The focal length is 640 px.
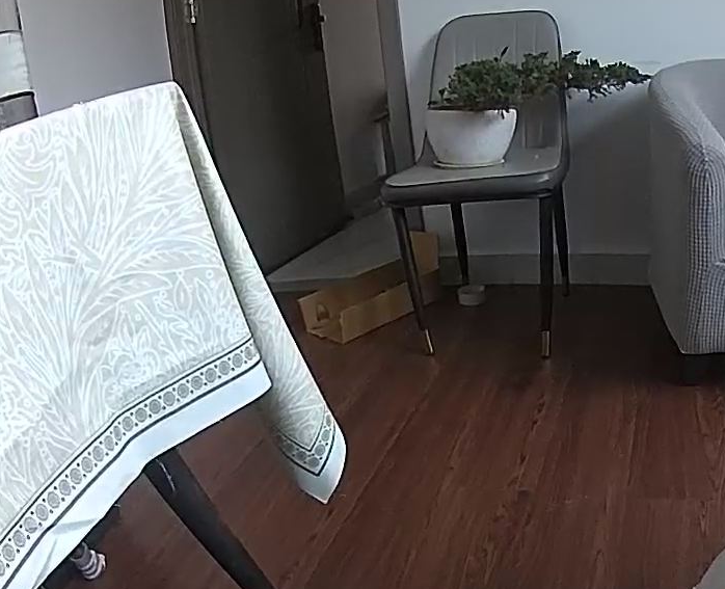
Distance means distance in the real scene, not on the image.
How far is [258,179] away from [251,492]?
64.73 inches

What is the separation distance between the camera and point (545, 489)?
99.8 centimetres

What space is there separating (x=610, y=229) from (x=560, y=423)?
0.782 meters

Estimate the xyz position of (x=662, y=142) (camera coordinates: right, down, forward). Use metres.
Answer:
(0.571, -0.325, 1.154)

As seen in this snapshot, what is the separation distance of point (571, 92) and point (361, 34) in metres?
1.419

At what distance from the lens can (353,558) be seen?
3.140ft

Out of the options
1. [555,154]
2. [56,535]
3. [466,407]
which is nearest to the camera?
[56,535]

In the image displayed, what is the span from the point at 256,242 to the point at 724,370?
1879 millimetres

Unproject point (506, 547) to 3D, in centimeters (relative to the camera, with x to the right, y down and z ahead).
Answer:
(21.0, 38.2, 89.3)

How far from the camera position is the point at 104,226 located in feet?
1.527

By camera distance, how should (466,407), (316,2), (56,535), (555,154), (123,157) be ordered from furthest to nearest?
(316,2) → (555,154) → (466,407) → (123,157) → (56,535)

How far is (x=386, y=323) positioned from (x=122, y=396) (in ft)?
4.484

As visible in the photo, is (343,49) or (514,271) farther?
(343,49)

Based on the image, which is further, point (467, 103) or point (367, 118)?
point (367, 118)

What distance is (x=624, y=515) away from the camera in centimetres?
88.8

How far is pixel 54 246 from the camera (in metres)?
0.428

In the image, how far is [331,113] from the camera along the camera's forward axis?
2959 millimetres

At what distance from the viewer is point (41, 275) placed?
1.368 feet

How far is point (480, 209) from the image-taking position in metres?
1.893

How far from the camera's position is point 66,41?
1.766 metres

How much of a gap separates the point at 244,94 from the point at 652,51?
1573 mm

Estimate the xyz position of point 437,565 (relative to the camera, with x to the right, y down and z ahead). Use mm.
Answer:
(103, 405, 895)

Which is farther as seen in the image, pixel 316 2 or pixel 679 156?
pixel 316 2
